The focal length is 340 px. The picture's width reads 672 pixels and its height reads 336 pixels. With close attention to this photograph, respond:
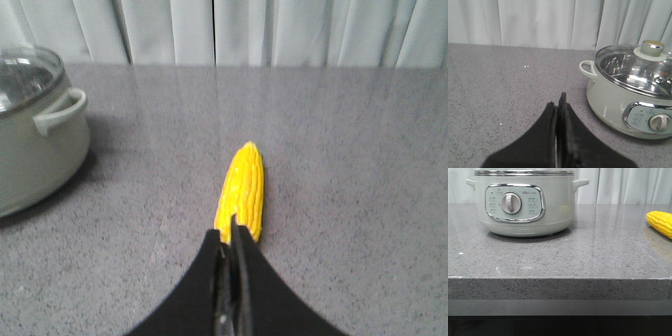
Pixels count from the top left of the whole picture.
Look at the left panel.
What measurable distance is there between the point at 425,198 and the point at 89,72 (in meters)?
0.675

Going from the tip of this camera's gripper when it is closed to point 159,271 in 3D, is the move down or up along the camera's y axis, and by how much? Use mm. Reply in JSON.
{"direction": "down", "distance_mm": 85}

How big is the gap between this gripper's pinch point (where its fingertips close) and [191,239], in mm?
286

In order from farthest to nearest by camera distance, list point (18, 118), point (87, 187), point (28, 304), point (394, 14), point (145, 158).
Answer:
1. point (394, 14)
2. point (145, 158)
3. point (87, 187)
4. point (18, 118)
5. point (28, 304)

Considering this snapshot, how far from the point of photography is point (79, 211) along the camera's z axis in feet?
1.416

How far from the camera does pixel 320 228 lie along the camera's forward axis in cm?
40.1

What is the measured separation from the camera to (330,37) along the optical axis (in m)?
0.719

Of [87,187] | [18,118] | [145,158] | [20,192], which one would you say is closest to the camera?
[18,118]

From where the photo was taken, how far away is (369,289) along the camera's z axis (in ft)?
1.118

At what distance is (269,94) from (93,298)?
463 mm

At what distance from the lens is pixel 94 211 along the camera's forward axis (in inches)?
16.97

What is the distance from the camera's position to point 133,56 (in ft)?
2.553

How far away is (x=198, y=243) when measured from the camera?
388 millimetres

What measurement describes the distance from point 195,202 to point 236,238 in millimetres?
339

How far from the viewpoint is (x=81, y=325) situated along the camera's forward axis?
32.1 centimetres

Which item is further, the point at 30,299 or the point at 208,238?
the point at 30,299

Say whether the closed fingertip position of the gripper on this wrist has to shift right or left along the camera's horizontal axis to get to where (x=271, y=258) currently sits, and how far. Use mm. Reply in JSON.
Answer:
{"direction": "right", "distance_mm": 51}

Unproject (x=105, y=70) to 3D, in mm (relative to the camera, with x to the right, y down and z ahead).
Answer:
(-257, -197, 764)

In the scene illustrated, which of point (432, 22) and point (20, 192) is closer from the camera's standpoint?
point (20, 192)

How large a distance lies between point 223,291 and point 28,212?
0.425 meters

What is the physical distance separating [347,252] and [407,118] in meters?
0.316

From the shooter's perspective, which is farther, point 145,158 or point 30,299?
point 145,158

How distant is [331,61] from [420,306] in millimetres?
554

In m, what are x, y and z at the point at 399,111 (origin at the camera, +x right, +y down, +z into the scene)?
(0.305, -0.084, 0.596)

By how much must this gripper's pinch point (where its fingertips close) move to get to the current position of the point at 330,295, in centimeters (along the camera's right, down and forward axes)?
(10.2, 10.0, 22.0)

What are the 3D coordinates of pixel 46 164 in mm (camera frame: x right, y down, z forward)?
(-206, 6, 408)

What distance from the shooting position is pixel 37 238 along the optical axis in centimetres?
40.1
